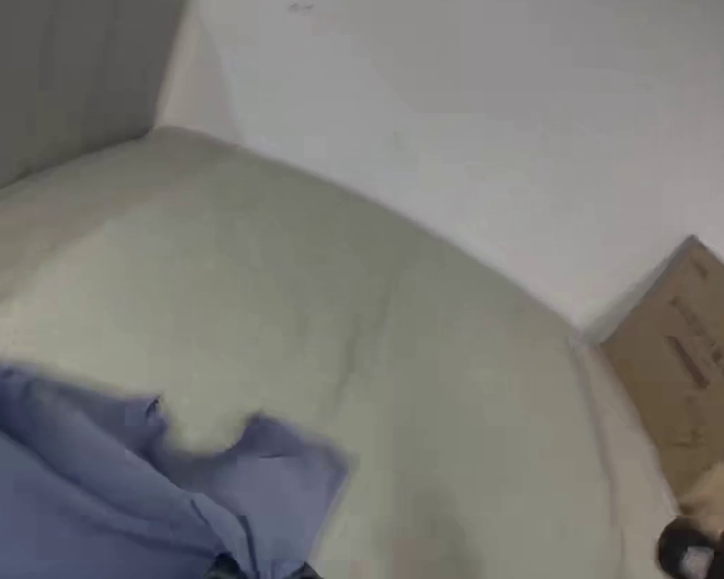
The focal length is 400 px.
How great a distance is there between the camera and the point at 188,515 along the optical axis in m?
0.194

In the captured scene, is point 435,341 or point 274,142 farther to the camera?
point 274,142

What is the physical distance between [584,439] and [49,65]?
3.407 ft

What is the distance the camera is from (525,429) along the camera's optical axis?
1.697 feet

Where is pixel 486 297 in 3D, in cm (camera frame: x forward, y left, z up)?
(85.6, -27.1, -0.9)

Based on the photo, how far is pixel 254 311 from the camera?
0.427 metres

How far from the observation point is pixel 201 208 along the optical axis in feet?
1.897

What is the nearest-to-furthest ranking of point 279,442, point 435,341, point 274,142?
point 279,442
point 435,341
point 274,142

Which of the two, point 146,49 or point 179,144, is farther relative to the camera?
point 179,144

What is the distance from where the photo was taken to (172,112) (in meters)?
0.932

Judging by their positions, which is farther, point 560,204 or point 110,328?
point 560,204

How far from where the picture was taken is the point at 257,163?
90.5cm

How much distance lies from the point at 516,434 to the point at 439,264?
0.441 m

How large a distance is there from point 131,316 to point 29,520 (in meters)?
0.225

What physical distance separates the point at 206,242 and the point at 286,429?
300 mm

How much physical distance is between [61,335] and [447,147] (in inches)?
37.11

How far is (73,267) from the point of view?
35.2 cm

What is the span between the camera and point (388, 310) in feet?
1.889

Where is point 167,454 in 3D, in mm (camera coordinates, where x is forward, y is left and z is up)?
(238, 135, -114)

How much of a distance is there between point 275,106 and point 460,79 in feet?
1.487

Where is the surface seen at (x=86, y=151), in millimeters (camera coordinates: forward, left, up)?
(617, 496, 299)

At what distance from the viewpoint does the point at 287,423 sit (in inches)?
12.67

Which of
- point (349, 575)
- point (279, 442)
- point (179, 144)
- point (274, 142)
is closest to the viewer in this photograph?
point (349, 575)
